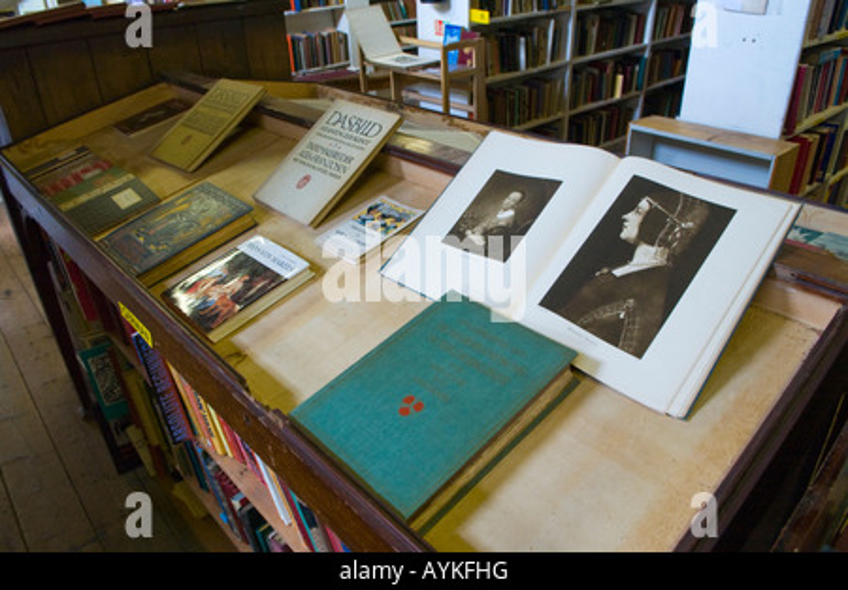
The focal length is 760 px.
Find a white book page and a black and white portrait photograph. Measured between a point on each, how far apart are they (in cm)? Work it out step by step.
White book page: pixel (688, 287), depth ≈ 84.8 cm
Black and white portrait photograph: pixel (637, 264), depth ≈ 88.1 cm
Gap in the image plane ≈ 5.5 cm
Depth gap = 88.1 - 84.8 = 3.3 cm
Total distance = √(gap in the image plane² + depth gap²) = √(5.5² + 3.3²) = 6.4 cm
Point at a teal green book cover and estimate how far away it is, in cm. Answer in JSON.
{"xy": [434, 400], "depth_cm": 83.1}
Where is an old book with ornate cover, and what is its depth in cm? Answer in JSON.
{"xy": [178, 232], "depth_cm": 125.7}
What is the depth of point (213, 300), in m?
1.085
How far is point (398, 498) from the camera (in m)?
0.744
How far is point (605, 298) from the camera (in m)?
0.880
